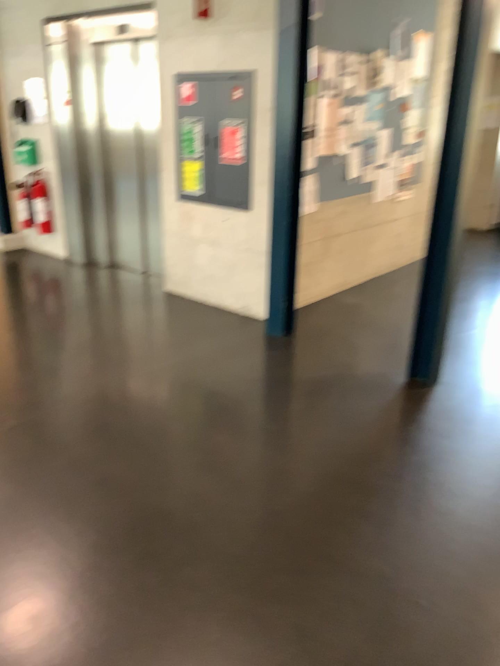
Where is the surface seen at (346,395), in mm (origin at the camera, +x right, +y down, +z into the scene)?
(563, 404, 3225)

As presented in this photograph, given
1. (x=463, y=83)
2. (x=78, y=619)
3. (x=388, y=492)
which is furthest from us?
(x=463, y=83)

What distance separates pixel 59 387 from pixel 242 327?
1492 mm

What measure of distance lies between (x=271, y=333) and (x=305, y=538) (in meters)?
2.03

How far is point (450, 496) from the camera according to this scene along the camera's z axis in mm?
2396

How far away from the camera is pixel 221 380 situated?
3.38 m

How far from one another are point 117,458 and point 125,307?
2.20 m

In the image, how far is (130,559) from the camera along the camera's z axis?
2.02 m

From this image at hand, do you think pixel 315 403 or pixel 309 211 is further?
pixel 309 211

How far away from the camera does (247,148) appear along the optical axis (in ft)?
13.4

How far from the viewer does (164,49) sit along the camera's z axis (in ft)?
14.5

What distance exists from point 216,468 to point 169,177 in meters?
2.95

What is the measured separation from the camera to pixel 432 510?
7.59 feet

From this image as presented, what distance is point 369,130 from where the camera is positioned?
4.95 m

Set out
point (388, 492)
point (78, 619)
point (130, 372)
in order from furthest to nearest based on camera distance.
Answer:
point (130, 372) > point (388, 492) > point (78, 619)

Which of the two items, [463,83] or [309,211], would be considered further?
[309,211]

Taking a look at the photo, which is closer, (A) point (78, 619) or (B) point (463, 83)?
(A) point (78, 619)

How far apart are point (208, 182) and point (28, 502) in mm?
2906

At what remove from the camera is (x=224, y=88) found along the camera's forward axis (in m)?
4.09

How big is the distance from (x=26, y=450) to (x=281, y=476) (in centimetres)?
121

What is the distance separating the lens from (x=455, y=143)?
3.01 meters

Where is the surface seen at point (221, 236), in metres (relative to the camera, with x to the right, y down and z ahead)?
(-0.22, -0.72, 4.50)

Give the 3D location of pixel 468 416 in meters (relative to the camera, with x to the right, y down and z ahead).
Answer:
(1.20, 0.49, 3.05)
